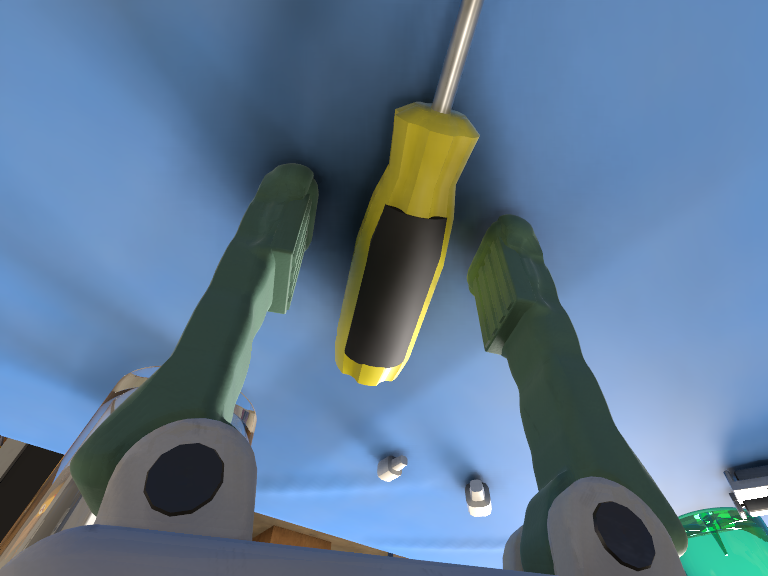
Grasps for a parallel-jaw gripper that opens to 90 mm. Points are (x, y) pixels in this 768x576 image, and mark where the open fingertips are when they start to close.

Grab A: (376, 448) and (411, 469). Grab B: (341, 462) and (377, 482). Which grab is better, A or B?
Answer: A

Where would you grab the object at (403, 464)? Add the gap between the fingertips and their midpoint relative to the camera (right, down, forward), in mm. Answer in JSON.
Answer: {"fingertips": [[376, 448], [409, 470]], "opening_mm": 32, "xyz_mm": [6, 101, 237]}

